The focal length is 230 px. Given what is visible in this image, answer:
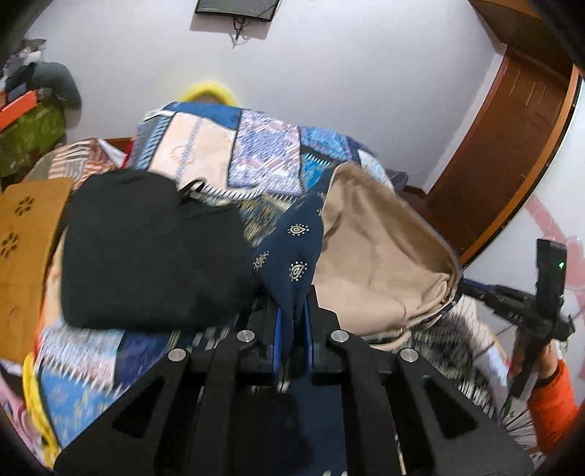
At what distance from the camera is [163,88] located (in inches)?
35.36

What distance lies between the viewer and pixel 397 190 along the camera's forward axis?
5.015ft

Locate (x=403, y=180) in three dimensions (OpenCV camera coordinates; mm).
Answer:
(835, -420, 1521)

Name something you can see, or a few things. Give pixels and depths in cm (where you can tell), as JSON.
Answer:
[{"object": "wooden door", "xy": [512, 139]}, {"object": "large navy garment", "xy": [292, 252], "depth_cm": 11.5}, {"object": "black garment", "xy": [146, 249], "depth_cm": 20.9}]

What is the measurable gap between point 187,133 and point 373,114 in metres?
1.38

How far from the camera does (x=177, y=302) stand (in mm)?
188

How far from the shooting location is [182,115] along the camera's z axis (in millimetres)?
436

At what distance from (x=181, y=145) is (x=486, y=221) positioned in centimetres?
208.4

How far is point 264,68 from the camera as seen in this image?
990mm

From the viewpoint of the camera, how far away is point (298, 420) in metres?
0.17

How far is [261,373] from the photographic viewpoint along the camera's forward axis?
0.06 meters

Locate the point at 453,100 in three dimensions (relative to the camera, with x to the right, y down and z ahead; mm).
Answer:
(1365, -1159, 1282)

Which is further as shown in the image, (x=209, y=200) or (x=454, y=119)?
(x=454, y=119)

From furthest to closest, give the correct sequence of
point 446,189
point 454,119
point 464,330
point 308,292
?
point 446,189 > point 454,119 > point 464,330 > point 308,292

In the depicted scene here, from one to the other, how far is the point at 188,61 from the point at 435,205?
7.681 ft

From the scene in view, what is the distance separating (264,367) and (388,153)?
6.297 feet

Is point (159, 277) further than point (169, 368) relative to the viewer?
Yes

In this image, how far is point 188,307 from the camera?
0.19m
